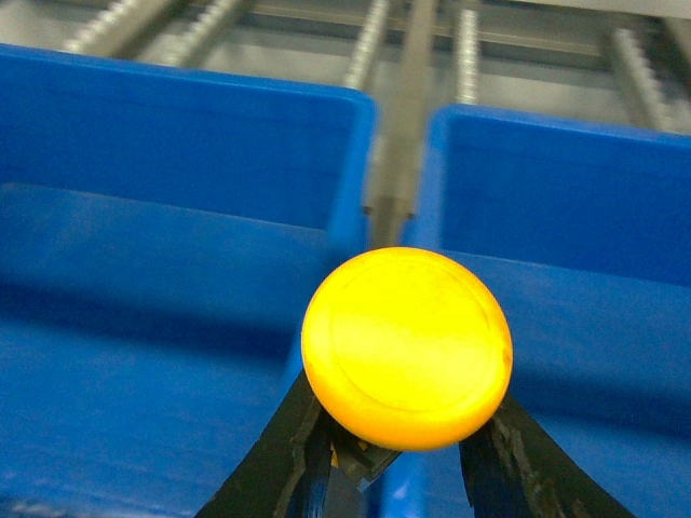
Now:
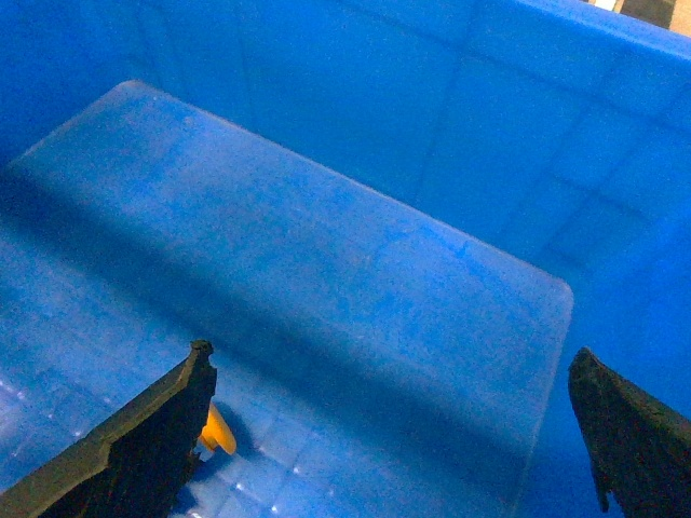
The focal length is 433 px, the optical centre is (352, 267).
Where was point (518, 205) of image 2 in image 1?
[285, 192]
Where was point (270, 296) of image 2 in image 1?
[143, 296]
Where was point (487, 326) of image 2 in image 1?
[293, 273]
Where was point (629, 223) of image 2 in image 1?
[341, 183]
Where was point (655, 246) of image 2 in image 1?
[351, 191]
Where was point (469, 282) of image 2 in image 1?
[277, 250]
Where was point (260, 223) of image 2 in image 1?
[128, 253]
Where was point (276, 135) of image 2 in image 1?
[127, 193]
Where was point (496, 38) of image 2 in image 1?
[215, 103]
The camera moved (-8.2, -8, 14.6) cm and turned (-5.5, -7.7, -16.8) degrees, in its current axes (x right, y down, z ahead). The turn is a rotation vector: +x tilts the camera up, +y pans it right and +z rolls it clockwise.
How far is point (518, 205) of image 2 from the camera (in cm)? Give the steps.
Same point in image 1: (285, 192)
Lens distortion: small
Corrected for the turn = (285, 192) rotated by (5.5, 7.7, 16.8) degrees = (373, 142)
Parallax in x = 373 - 518 = -145 px
Pixels from centre = 373 - 352 = 21 px
Depth = (focal length * move right - pixels from centre * move ahead) / parallax = (433 * (-8.2) - 21 * 14.6) / (-145) = (-3550.6 - 306.6) / (-145) = -3857.2 / (-145) = 26.6 cm
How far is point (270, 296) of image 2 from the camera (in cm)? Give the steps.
Same point in image 1: (143, 296)
Lens distortion: small
Corrected for the turn = (143, 296) rotated by (5.5, 7.7, 16.8) degrees = (216, 204)
Parallax in y = 204 - 296 = -92 px
Pixels from centre = 204 - 267 = -63 px
Depth = (focal length * move down - pixels from centre * move ahead) / parallax = (433 * (-8) - (-63) * 14.6) / (-92) = (-3464 - (-919.8)) / (-92) = -2544.2 / (-92) = 27.7 cm
